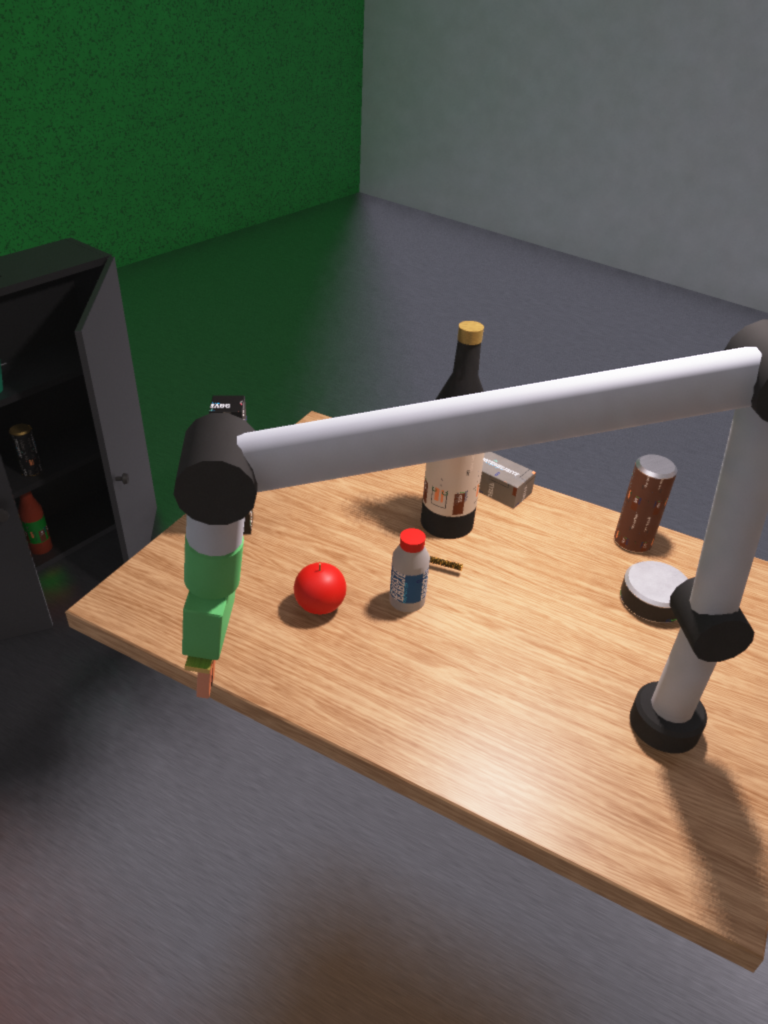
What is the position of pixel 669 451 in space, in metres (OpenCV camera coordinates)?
(1.021, -0.216, 2.804)

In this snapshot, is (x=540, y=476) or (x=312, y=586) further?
(x=540, y=476)

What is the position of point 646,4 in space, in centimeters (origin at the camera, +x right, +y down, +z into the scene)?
(118.6, -229.2, 354.3)

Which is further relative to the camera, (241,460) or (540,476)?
(540,476)

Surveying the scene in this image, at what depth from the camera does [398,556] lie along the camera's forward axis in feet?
3.074

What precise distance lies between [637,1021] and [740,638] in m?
1.002

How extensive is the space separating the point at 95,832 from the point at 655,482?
129.5 centimetres

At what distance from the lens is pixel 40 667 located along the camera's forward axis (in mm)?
1911

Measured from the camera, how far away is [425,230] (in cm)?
453.3

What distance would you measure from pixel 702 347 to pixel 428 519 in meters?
2.851

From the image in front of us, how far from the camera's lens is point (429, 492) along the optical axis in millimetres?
1063

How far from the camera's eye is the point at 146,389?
2.975 m

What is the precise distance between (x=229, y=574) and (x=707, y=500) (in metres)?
2.292

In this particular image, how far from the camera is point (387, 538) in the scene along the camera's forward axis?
108.7 cm

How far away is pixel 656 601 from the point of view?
963mm

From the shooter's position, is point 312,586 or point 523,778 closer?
point 523,778

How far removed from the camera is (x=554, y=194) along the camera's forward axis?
4231 mm
